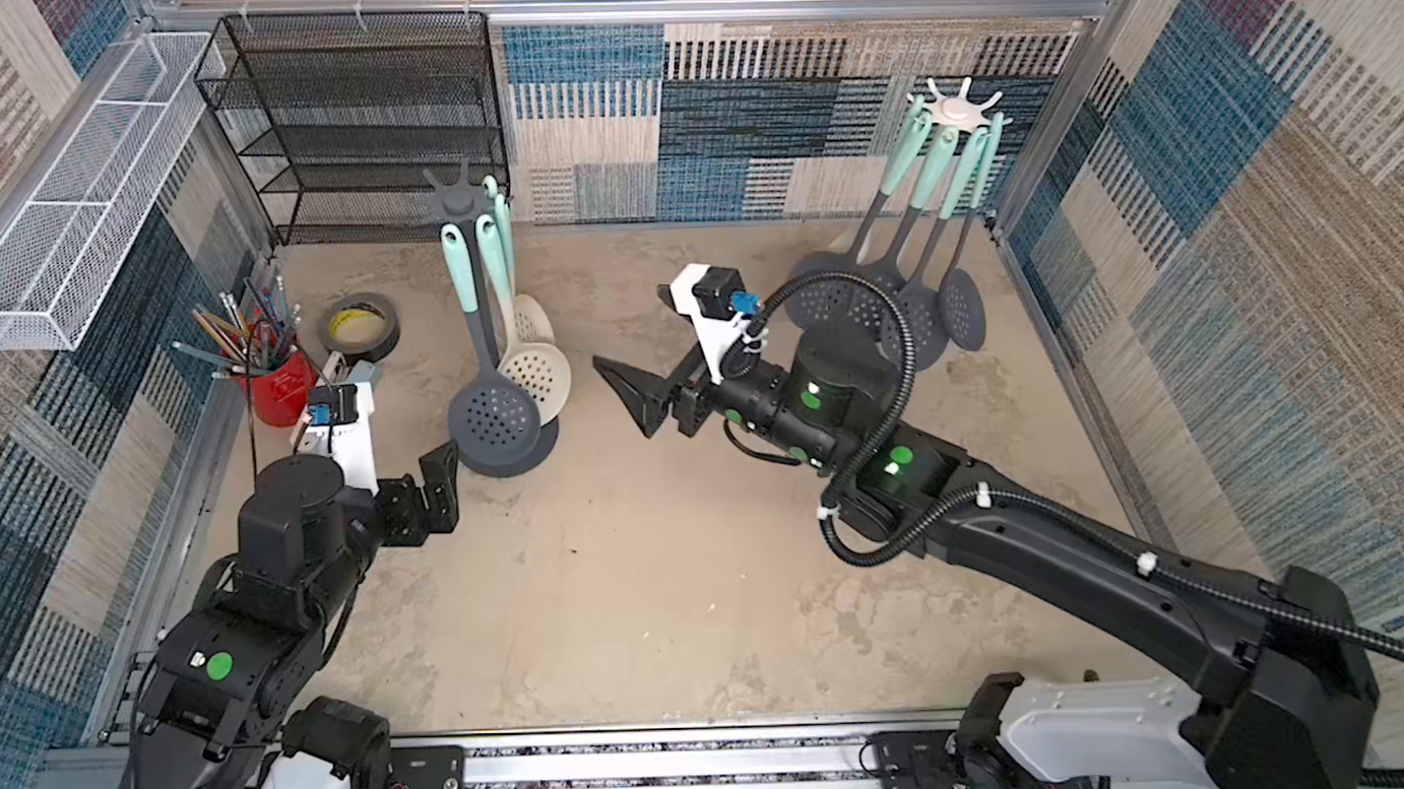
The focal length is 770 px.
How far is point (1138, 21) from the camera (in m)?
0.95
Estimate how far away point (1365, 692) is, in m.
0.44
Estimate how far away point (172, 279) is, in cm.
101.8
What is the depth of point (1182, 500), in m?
0.90
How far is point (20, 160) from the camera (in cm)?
75.3
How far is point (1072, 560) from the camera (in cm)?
47.6
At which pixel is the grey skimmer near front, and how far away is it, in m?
(961, 306), 0.955 m
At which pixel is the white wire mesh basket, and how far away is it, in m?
(47, 278), 0.720 m
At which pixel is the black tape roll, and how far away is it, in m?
(359, 324), 1.100 m
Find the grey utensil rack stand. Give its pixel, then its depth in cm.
(458, 201), 69.3 cm
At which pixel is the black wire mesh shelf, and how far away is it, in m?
(339, 119), 1.102 m
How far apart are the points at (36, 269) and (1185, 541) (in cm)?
126.1
